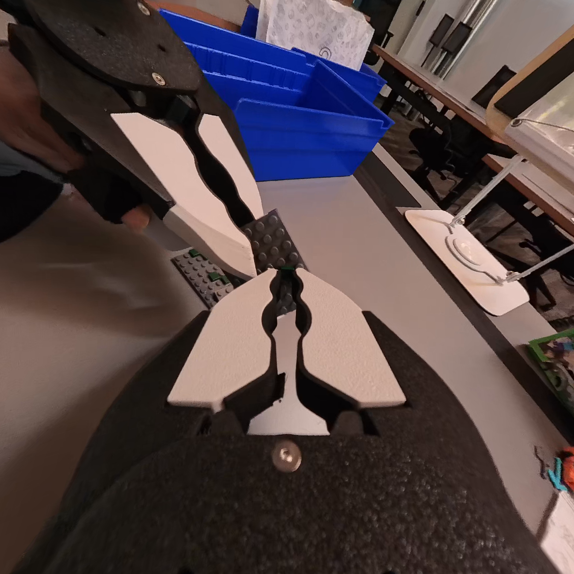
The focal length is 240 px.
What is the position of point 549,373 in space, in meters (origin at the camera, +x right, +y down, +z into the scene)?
(0.341, 0.113, 0.313)

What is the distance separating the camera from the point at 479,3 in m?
3.397

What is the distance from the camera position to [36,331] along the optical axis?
0.157 m

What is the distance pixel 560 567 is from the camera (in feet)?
0.598

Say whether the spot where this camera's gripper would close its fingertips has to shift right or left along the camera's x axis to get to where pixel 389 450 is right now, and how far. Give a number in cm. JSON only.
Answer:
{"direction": "right", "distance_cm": 2.1}

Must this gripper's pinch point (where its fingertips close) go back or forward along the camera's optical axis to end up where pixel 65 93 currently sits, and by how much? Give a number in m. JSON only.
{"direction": "back", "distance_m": 0.056}

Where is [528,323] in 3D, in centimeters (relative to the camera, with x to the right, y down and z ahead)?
(37.9, 5.7, 37.9)

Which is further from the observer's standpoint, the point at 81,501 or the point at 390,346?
the point at 390,346

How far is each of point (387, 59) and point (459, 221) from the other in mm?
1918

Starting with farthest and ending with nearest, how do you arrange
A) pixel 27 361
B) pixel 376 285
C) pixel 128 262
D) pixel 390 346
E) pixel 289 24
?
1. pixel 289 24
2. pixel 376 285
3. pixel 128 262
4. pixel 27 361
5. pixel 390 346

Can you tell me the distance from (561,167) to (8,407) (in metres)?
0.569

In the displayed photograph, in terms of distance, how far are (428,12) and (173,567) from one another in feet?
18.771

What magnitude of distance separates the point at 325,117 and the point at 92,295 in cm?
31.1

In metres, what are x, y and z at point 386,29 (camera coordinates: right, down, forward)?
(1.275, -3.309, 3.097)

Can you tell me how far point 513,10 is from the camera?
3.161m

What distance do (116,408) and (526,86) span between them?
1.857 feet

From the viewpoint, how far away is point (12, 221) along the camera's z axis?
0.182 meters

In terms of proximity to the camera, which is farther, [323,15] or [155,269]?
[323,15]

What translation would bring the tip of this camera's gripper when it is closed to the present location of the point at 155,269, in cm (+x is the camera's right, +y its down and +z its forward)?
(-11.5, -0.7, 6.7)

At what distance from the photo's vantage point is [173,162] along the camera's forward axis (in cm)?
11.1

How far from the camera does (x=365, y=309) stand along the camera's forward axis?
0.896ft

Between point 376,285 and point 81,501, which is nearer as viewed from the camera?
point 81,501

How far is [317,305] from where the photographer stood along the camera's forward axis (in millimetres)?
98

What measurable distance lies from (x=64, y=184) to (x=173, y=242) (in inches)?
7.15

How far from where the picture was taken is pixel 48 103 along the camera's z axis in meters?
0.083

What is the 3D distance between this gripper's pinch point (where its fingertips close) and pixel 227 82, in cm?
41.2

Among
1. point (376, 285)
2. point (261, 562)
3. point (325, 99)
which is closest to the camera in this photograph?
point (261, 562)
